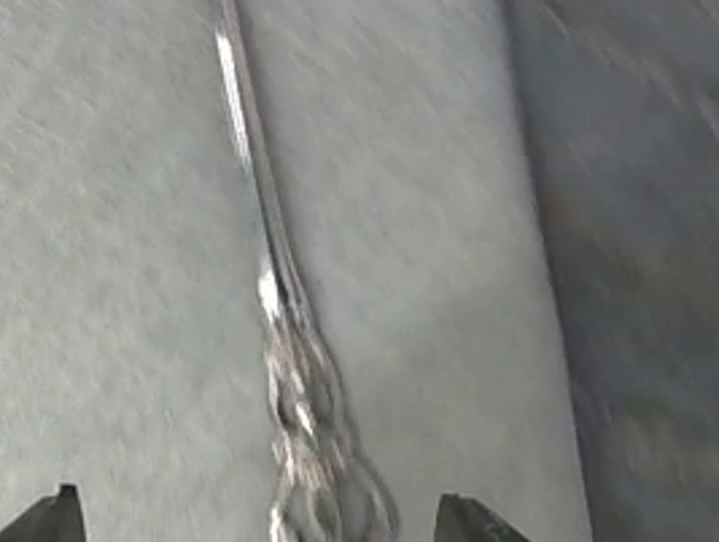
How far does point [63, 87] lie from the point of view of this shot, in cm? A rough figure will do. That's 21 cm.
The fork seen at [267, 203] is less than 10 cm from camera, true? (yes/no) No
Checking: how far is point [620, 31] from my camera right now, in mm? About 211 mm from the camera.
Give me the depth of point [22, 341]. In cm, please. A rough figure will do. Close to 21 cm.
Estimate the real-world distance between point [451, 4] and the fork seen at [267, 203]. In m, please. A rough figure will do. ~0.05 m
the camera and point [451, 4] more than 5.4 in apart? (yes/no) Yes
